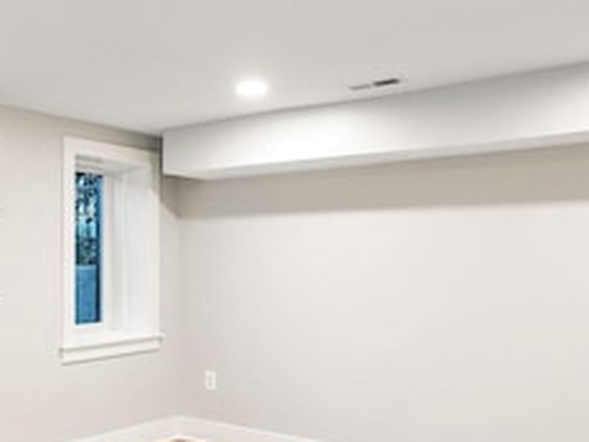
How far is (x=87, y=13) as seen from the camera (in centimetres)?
268

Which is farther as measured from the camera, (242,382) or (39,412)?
(242,382)

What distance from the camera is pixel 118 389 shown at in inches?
183

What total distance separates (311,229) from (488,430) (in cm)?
150

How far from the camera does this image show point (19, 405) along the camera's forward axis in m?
3.93

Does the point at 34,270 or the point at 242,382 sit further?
the point at 242,382

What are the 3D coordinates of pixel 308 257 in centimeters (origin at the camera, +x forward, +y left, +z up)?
(472, -5, -24)

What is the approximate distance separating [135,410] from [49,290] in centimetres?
111

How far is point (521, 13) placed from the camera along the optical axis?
2.96 metres

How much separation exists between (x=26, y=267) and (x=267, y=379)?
1.70 meters

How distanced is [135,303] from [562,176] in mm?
2661

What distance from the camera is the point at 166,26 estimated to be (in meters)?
2.87

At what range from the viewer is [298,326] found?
4723 mm

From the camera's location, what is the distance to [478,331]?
419cm

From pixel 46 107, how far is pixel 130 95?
1.82ft

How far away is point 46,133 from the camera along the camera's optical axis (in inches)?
167

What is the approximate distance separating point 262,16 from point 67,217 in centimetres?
204

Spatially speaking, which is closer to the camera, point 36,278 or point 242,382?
point 36,278

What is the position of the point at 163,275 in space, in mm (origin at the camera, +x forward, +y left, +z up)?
(5079, 911, -379)

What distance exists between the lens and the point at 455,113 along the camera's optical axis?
3.94 m

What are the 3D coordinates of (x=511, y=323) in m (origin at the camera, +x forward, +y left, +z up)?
(4.11, -1.06, -0.54)
